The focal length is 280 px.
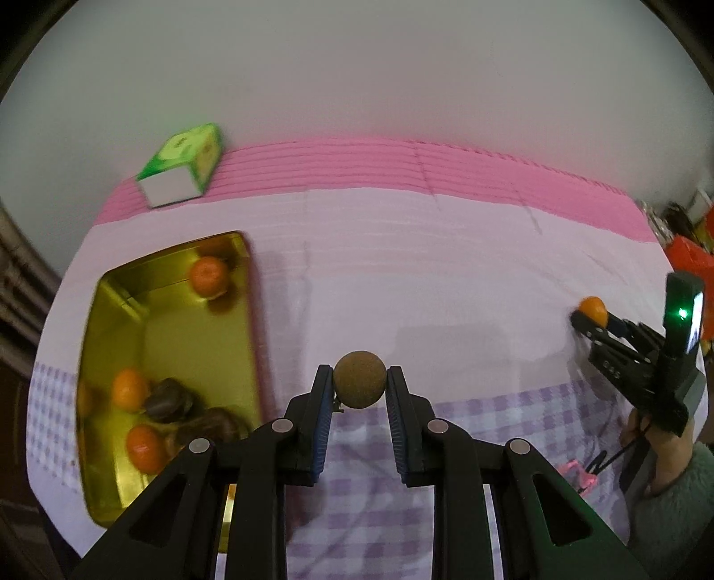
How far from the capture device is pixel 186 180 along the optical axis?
11.15 inches

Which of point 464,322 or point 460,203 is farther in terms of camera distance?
point 460,203

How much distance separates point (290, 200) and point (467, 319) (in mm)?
233

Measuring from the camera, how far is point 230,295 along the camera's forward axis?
22.9 cm

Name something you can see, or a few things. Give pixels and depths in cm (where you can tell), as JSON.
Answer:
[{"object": "gold tin", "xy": [112, 321]}, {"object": "tablecloth", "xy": [402, 286], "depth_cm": 24.3}, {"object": "green tissue box", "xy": [183, 165], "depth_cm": 26.4}, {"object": "small round brown fruit", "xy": [359, 378], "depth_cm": 11.1}, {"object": "orange fruit", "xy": [594, 308], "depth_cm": 20.6}]

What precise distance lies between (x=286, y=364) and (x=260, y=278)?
0.293ft

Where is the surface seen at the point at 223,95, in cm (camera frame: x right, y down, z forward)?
(-20.3, -31.3, 28.8)

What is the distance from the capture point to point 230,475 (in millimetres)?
62

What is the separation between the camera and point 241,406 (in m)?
0.182

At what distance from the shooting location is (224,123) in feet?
1.086

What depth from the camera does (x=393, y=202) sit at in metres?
0.302

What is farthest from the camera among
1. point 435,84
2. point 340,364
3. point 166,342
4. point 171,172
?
point 435,84

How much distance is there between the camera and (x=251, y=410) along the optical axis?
0.182 m

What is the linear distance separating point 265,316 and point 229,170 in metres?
0.266

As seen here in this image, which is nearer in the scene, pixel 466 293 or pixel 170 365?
pixel 170 365

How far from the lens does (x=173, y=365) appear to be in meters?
0.194

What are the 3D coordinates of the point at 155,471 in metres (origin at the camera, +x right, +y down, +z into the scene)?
(-0.144, 0.121, 0.127)

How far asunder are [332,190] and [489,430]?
0.984 feet
